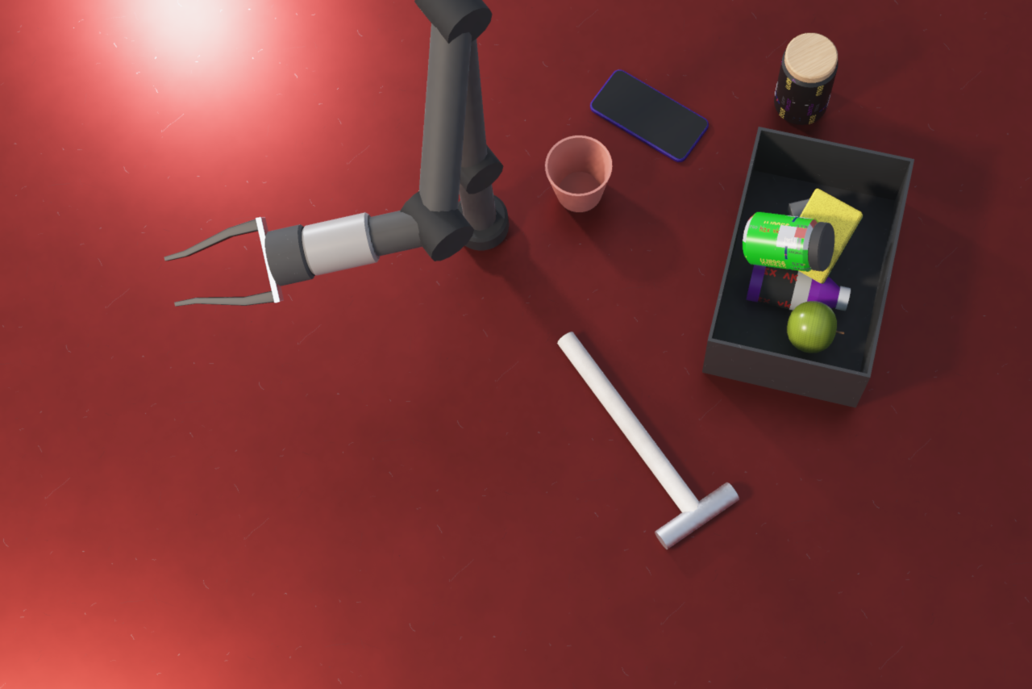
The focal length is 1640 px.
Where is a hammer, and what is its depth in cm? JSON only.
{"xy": [650, 452], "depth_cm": 205.8}
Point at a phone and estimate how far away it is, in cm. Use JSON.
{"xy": [649, 115], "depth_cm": 223.7}
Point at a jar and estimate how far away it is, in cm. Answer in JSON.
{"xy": [788, 242], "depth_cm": 200.2}
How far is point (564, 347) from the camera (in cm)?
211.6
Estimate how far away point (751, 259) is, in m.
2.039
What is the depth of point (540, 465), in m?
2.086
